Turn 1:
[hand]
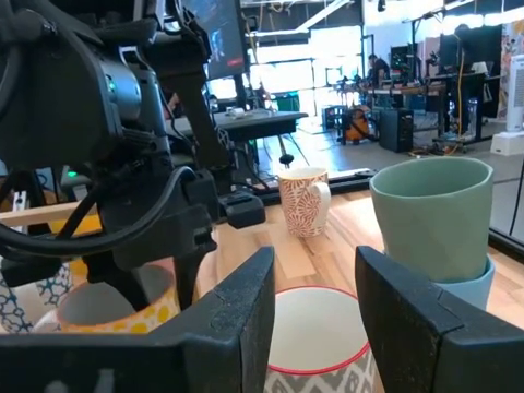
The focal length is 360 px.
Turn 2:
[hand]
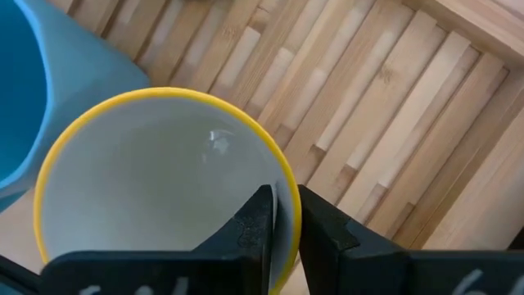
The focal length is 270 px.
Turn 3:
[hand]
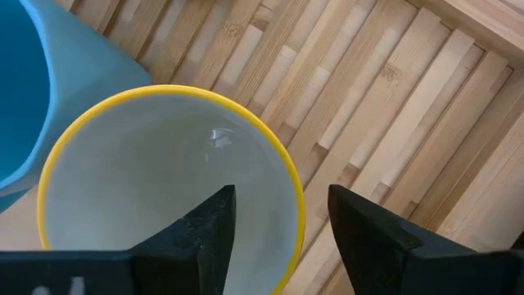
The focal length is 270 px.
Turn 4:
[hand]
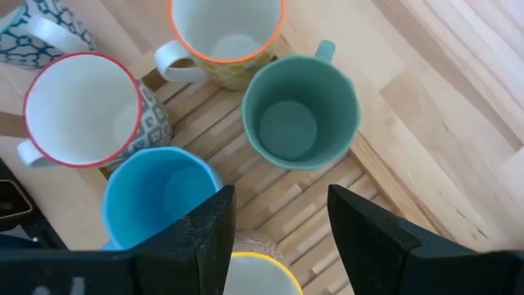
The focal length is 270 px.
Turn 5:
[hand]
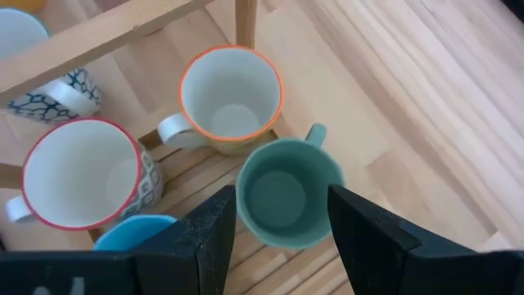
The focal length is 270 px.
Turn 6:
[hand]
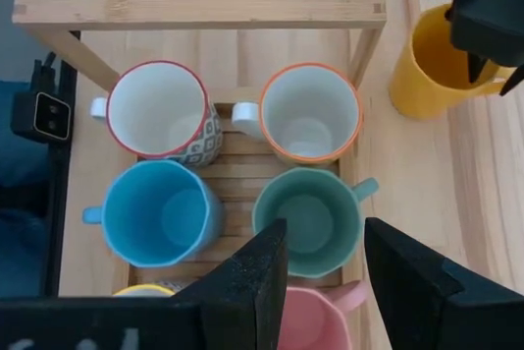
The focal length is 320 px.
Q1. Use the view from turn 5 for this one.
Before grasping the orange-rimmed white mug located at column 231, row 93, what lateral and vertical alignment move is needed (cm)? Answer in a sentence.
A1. Getting the TCP in line with the orange-rimmed white mug located at column 231, row 93 takes 4.2 cm left and 1.2 cm up.

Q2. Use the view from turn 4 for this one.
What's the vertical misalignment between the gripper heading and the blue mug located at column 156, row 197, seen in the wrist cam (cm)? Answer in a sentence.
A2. The gripper-frame vertical offset from the gripper line to the blue mug located at column 156, row 197 comes out to 8.4 cm down.

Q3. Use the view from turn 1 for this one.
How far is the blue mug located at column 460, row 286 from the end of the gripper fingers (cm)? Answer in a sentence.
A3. The gap between the jaw tips and the blue mug located at column 460, row 286 is about 21.1 cm.

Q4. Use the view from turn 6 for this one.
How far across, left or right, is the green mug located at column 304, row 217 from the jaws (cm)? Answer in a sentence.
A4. The TCP must translate sideways to align with the green mug located at column 304, row 217, by 0.6 cm left.

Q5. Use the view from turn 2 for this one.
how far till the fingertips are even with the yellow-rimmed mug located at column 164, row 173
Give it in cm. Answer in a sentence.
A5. Only counting the approach direction, the yellow-rimmed mug located at column 164, row 173 is forward of the fingertip plane by 1.9 cm.

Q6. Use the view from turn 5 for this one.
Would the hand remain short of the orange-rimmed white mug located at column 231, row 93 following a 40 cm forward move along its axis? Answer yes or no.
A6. no

